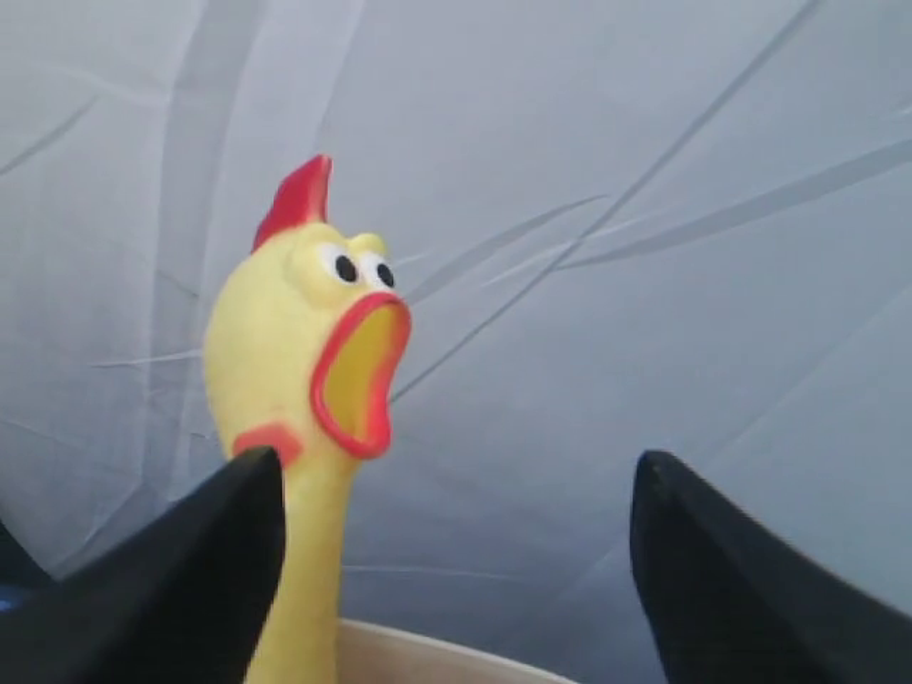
Operator: So if I just push forward from here, do I pass within 2 centimeters of the yellow rubber chicken? (Y/N)
Robot: N
